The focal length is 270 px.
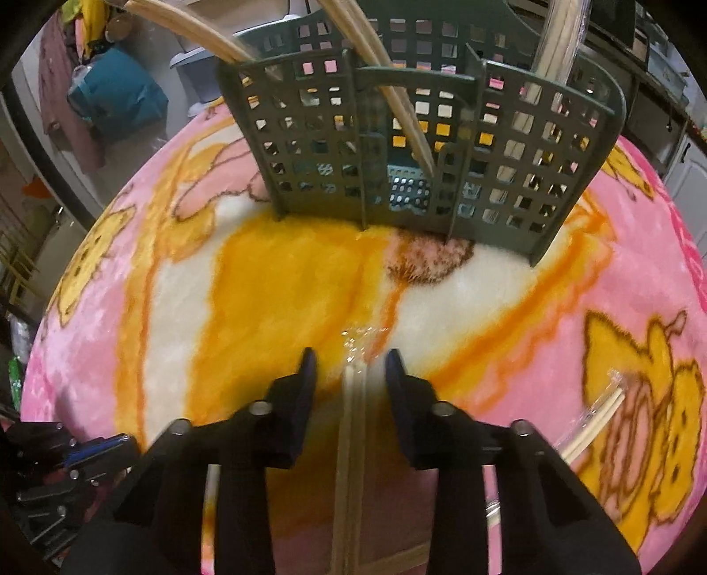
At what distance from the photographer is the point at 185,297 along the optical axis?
0.151 m

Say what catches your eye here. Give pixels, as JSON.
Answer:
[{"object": "clear plastic sleeve", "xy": [351, 412]}]

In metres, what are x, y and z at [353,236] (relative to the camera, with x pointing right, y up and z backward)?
(0.002, 0.032, -0.158)

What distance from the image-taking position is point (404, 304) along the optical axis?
0.133 metres

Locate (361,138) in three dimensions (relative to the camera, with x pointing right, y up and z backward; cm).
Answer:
(0.5, 6.9, -10.9)

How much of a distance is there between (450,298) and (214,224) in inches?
6.65

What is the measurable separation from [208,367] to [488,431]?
0.434ft

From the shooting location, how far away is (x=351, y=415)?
10.9 centimetres

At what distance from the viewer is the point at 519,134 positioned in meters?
0.081

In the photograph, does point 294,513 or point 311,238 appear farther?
point 311,238

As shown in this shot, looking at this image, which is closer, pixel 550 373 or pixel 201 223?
pixel 550 373

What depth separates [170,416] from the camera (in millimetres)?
113

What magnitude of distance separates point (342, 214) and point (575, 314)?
0.155 m

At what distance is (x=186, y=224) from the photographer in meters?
0.187

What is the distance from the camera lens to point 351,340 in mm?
127

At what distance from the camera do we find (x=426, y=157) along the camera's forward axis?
0.116m

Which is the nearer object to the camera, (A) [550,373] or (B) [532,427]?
(B) [532,427]

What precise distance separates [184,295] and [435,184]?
0.162 meters
